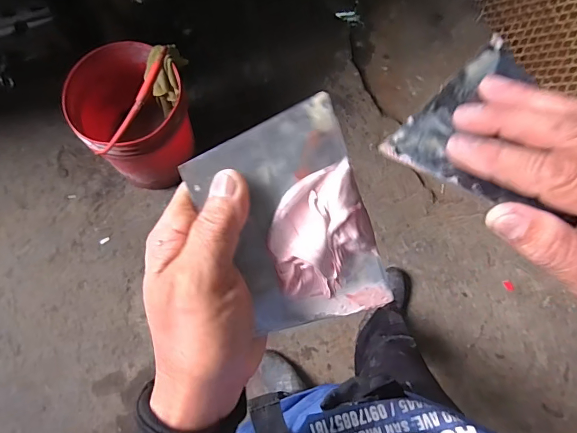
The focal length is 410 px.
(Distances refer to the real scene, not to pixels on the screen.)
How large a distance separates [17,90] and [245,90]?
0.795m

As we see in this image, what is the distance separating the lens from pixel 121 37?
149.1cm

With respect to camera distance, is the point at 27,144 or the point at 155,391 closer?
the point at 155,391

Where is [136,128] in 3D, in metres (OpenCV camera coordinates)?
(-0.474, -0.275, 1.257)

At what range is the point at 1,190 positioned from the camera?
4.496 feet

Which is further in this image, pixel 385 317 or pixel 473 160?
pixel 385 317

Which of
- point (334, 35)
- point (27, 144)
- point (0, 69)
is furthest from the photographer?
point (334, 35)

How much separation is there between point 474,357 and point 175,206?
1266 mm

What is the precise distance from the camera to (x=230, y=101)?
1.431 meters

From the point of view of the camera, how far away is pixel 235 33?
1.514 m

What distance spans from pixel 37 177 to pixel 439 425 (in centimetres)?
146.5

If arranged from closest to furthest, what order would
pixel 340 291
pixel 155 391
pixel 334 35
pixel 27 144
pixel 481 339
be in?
pixel 155 391
pixel 340 291
pixel 481 339
pixel 27 144
pixel 334 35

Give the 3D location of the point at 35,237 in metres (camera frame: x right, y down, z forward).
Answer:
(-0.853, 0.072, 1.335)

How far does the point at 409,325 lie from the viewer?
128.4 cm

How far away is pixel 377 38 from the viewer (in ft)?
5.232

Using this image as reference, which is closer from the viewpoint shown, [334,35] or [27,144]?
[27,144]

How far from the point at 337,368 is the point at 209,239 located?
1133mm

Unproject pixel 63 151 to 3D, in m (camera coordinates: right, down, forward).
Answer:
(-0.804, -0.233, 1.418)

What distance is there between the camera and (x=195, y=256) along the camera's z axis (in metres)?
0.190

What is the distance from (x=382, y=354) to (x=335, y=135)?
0.658 meters

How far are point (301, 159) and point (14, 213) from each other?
1455 millimetres

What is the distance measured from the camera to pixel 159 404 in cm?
20.4

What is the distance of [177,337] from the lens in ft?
0.622
